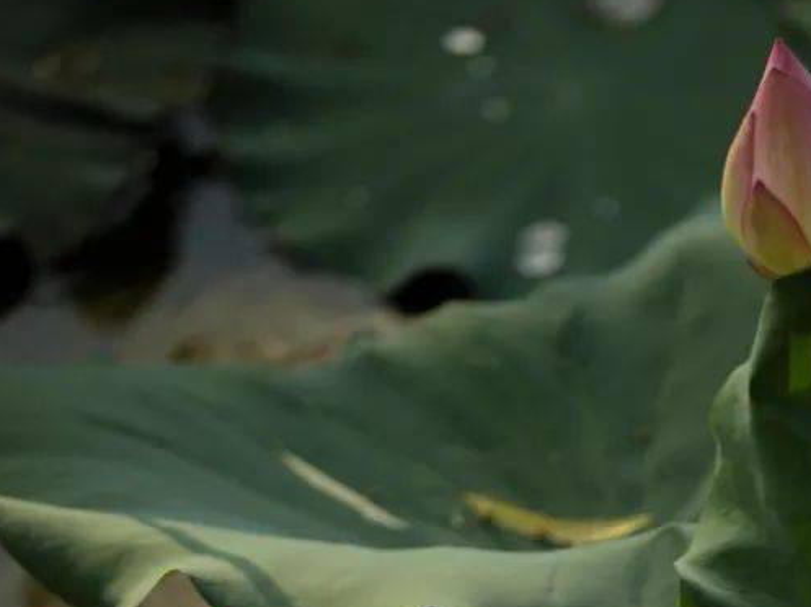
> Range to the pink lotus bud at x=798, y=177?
149.6 cm.
